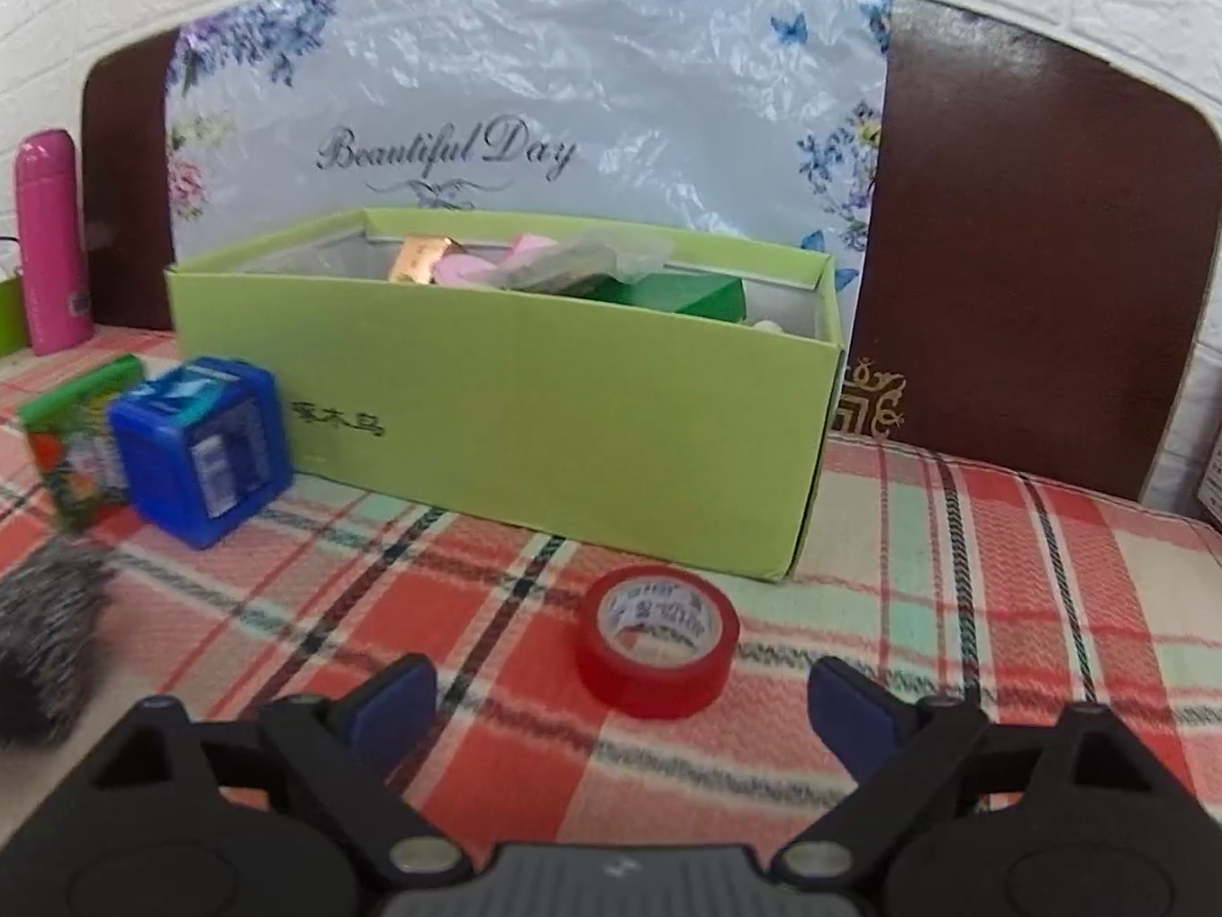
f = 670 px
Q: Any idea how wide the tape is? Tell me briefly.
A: Around 45 millimetres across.
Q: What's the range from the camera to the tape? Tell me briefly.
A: Roughly 193 millimetres.
